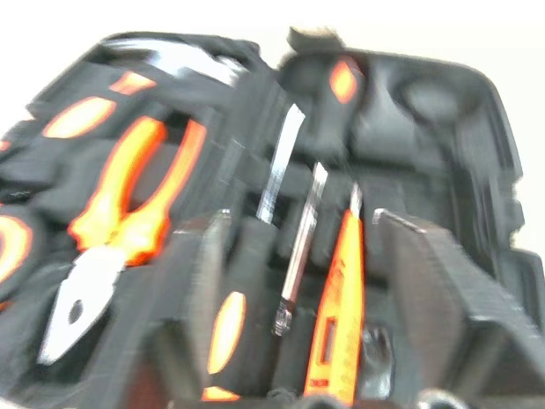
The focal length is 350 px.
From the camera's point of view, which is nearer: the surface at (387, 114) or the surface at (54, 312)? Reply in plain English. Of the surface at (387, 114) and the surface at (54, 312), the camera is closer to the surface at (54, 312).
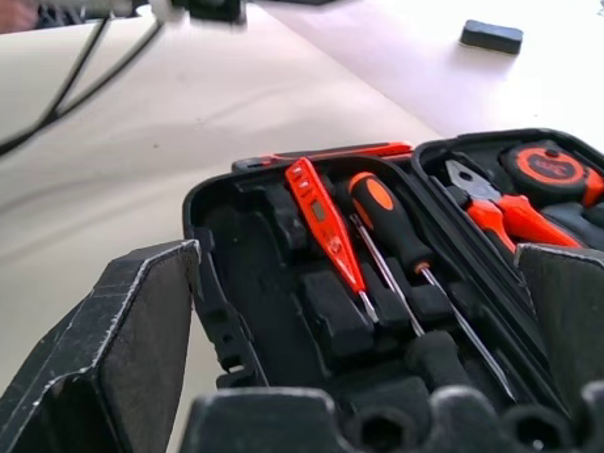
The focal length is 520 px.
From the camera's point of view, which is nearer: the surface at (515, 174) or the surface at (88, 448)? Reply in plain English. Of the surface at (515, 174) and the surface at (88, 448), the camera is closer to the surface at (88, 448).
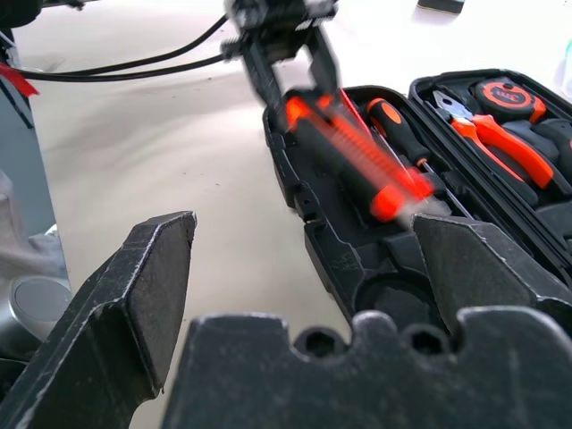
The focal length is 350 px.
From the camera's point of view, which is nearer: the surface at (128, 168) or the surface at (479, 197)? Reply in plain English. Of the surface at (128, 168) and the surface at (479, 197), the camera is closer to the surface at (479, 197).
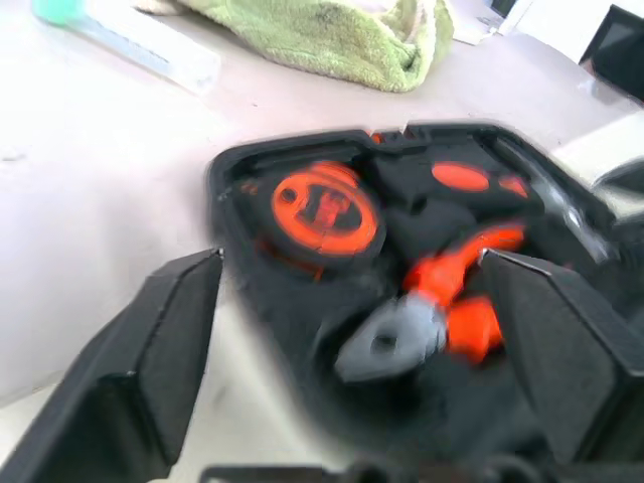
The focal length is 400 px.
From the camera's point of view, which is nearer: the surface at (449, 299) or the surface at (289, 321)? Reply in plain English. Of the surface at (449, 299) and the surface at (289, 321), the camera is closer to the surface at (289, 321).
